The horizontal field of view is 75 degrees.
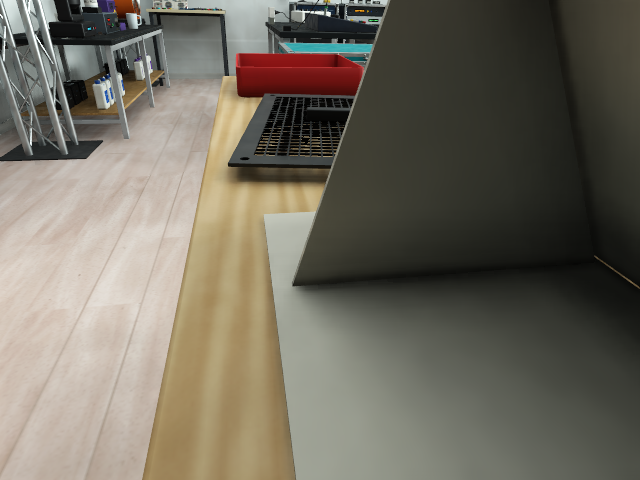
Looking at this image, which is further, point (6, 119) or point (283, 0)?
point (283, 0)

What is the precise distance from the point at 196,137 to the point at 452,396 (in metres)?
3.448

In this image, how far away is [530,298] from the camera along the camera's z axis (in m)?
0.207

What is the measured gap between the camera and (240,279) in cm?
22.0

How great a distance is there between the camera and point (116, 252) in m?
1.780

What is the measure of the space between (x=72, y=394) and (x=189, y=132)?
268.7cm

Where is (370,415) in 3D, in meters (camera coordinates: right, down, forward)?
(0.018, 0.062, 0.145)

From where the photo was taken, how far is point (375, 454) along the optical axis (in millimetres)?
133

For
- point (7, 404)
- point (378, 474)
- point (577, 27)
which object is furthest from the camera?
point (7, 404)

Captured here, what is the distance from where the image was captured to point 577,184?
21.0 cm

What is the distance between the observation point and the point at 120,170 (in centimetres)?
263.4

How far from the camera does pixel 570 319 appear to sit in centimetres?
19.4

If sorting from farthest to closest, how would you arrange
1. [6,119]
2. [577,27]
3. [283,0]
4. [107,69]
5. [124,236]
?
[283,0] > [107,69] > [6,119] > [124,236] > [577,27]

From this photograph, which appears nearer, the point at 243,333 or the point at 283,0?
the point at 243,333

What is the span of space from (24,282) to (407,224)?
5.939 feet

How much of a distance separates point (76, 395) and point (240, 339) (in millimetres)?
1207

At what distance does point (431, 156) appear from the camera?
18.8cm

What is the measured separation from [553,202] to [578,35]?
0.266 feet

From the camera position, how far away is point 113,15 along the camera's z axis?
3.461 meters

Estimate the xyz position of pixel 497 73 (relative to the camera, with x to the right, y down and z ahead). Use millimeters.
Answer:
(75, -70, 175)

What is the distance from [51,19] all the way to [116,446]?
4.845 m

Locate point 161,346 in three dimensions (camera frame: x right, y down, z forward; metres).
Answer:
(-0.500, 0.336, 1.303)
